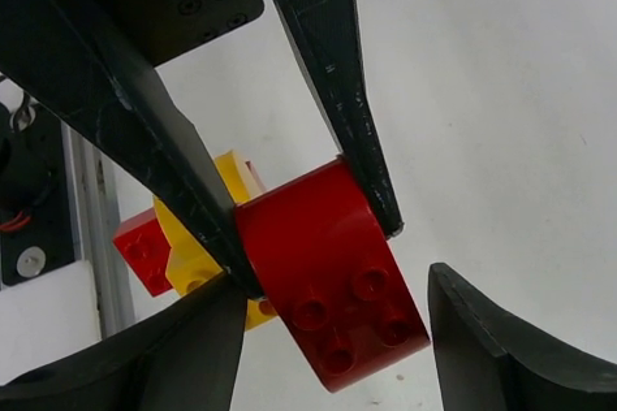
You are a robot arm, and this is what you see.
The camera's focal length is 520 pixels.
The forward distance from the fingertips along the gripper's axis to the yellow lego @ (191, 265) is 0.9 centimeters.
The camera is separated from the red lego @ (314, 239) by 12.5 centimeters.
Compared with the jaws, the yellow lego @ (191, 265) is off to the left.
